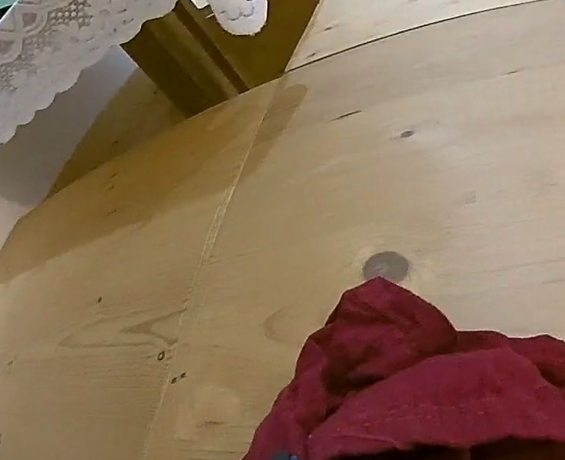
Depth-wise, of the surface at (311, 168) and the surface at (337, 392), the nearer is the surface at (337, 392).
The distance from the camera to the surface at (123, 82) is 120 centimeters.
From the viewpoint of this photo, the surface at (441, 236) is 25 centimeters away.
Looking at the surface at (500, 51) and the surface at (95, 15), the one further back is the surface at (95, 15).
